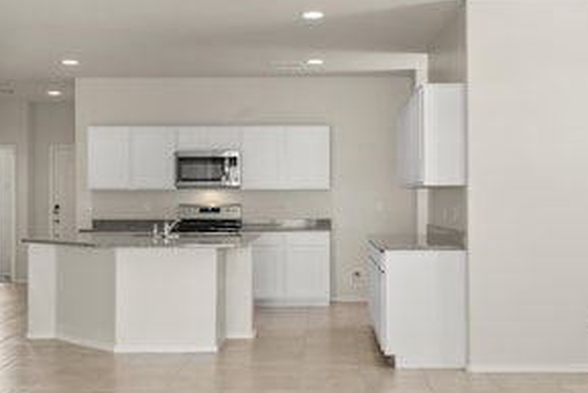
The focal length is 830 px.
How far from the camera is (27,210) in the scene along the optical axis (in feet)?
40.2

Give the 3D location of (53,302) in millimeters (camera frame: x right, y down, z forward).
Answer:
(-2186, 964, 7689)

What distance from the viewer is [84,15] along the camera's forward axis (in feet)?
21.6

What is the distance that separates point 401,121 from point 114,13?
280cm

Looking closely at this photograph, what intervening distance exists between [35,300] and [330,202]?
3.80 meters

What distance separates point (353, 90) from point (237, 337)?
3.76m

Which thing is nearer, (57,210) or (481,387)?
(481,387)

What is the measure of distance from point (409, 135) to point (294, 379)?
7.74 feet

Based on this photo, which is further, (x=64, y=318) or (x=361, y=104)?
(x=361, y=104)

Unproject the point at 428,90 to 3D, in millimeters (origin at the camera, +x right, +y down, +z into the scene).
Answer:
(1010, -794, 6183)

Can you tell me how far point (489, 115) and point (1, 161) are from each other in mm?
8851

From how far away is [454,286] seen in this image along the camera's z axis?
6.13 meters

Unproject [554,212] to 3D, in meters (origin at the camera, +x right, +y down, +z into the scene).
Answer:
(1.89, 0.12, 5.97)

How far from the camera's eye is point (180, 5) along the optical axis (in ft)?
20.4

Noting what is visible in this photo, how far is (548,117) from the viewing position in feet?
19.6

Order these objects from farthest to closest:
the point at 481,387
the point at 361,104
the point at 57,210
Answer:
1. the point at 57,210
2. the point at 361,104
3. the point at 481,387

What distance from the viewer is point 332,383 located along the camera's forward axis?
5.67 m

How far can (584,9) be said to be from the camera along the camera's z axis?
598 cm

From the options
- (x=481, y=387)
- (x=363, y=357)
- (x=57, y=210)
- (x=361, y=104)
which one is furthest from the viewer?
(x=57, y=210)

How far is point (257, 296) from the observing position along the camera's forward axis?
9.87 m

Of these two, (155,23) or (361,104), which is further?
(361,104)

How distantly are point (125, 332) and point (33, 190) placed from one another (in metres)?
5.98

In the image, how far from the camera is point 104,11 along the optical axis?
643cm
